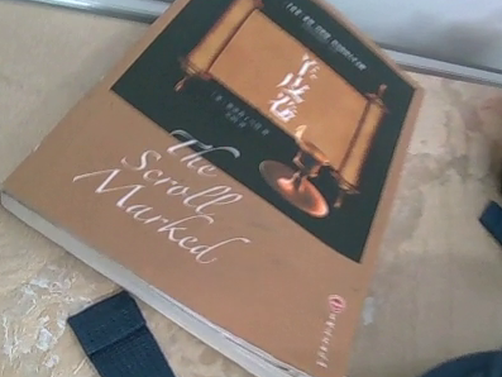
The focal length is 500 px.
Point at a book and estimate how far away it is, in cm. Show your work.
Location: (221, 176)
Edge pixels: (117, 65), (370, 274)
Size in the image = √((370 - 117)² + (274 - 65)²) = 328 px
Actual size ≈ 14.5 cm
Depth = focal length × actual size / size in the image = 500 × 14.5 / 328 = 22.1 cm
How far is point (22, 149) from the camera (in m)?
0.191
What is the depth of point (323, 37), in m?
0.275
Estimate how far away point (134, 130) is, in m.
0.201
